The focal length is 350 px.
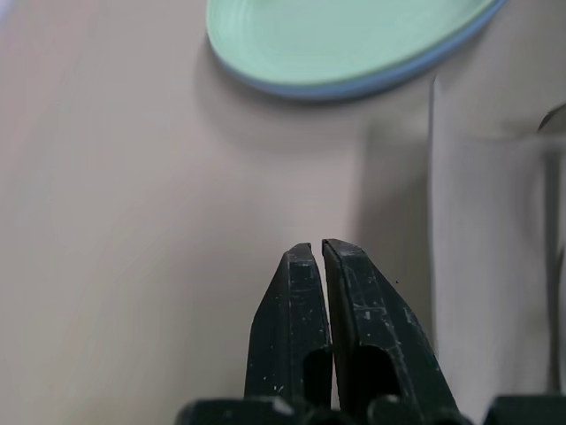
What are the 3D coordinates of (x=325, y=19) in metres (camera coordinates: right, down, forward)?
(0.028, -0.125, 0.219)

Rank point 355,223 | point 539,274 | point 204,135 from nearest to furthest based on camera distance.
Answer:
point 539,274 → point 355,223 → point 204,135

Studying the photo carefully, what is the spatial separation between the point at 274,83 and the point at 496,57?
116mm

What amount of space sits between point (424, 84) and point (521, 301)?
115 mm

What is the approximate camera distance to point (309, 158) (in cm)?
19.1

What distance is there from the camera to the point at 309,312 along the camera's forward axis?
66 millimetres

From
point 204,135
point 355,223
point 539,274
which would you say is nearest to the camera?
point 539,274

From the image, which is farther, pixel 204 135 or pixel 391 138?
pixel 204 135

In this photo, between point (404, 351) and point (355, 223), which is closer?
point (404, 351)

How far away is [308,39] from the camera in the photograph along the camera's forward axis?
21.7 cm

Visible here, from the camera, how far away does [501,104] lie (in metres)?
0.165

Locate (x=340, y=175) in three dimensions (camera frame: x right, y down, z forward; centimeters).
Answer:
(3.1, -2.1, 18.0)

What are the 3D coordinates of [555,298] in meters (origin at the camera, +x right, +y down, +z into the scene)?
(0.102, 0.031, 0.128)

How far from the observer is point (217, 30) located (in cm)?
24.2

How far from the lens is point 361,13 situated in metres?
0.210

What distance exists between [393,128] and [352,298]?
133 millimetres

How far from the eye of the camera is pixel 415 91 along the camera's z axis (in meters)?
0.182

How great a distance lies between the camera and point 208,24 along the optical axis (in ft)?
0.798

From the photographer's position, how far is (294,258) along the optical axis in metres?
0.082

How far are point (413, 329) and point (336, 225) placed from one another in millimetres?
108

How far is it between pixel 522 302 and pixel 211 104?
20.4 centimetres

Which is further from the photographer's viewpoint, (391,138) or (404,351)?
(391,138)

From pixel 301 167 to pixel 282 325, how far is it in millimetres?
135
